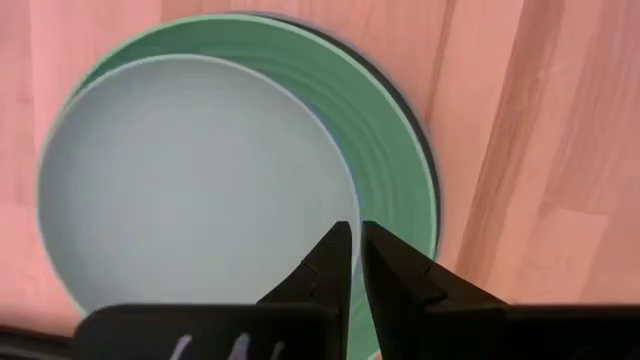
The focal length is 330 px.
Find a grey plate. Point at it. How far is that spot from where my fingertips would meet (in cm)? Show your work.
Where the fingertips would meet: pixel (352, 240), depth ≈ 11.0 cm
Grey plate: pixel (196, 189), depth ≈ 22.6 cm
Forward = object depth - fingertip depth = 22.6 - 11.0 = 11.6 cm
Right of the fingertips ≈ -9.8 cm
Down from the fingertips ≈ -1.5 cm
Total distance = √(forward² + right² + down²) = √(11.6² + (-9.8)² + (-1.5)²) = 15.3 cm
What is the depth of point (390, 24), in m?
0.21
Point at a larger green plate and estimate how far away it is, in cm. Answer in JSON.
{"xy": [252, 40], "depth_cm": 19.9}
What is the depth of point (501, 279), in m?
0.25
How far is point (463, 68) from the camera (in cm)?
21.5
